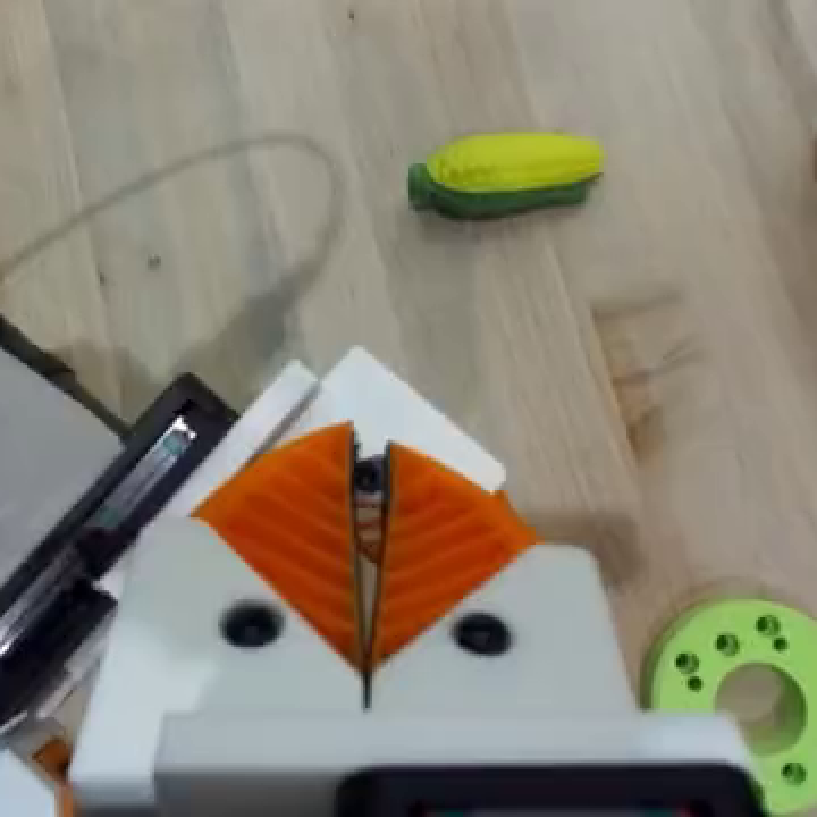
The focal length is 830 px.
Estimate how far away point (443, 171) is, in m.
0.381
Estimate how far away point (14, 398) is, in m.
0.170
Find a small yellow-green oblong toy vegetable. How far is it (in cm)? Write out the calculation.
Position in the image: (500, 173)
Edge pixels: (409, 174), (600, 174)
Apparent size = 600 - 409 = 191 px
Actual size ≈ 8.9 cm
Distance = focal length * actual size / apparent size = 830 * 8.9 / 191 = 38.7 cm
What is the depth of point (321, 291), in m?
0.405
